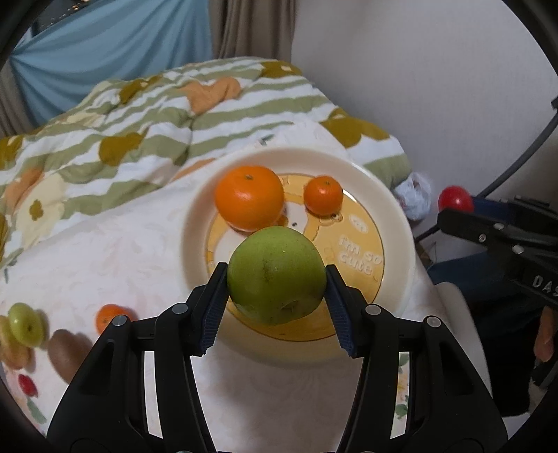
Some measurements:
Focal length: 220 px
depth of the surface at (428, 251) (mm): 662
the surface at (161, 255) distance from viewpoint (mm): 176
3D distance between the surface at (257, 86) and the surface at (284, 381) (mm): 824
